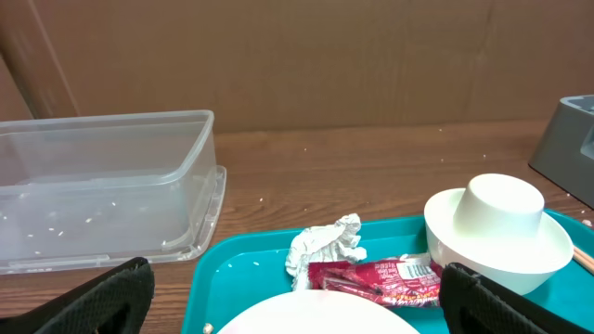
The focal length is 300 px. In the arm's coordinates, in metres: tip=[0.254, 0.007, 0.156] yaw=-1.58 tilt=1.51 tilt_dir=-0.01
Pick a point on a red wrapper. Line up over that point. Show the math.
Red wrapper: pixel (396, 282)
Going straight down, the gripper lands: below the picture
Offset right in the picture ≈ 0.086 m
Offset up in the picture ≈ 0.120 m
Picture right, in the arm's axes = (cos(yaw), sin(yaw)) = (cos(-1.58), sin(-1.58)) = (-0.009, -1.000)
Picture up, in the arm's axes = (-sin(yaw), cos(yaw)) = (1.000, -0.009)
Move = offset right * picture right + offset up * picture up = 0.086 * (-0.009, -1.000) + 0.120 * (1.000, -0.009) = (0.119, -0.087) m
Target = tip + move = (0.254, 0.007) + (0.119, -0.087) = (0.373, -0.080) m
Length of the move = sqrt(0.119^2 + (-0.087)^2) = 0.147 m
Lined up already (within 0.02 m)? 0.147 >= 0.02, so no
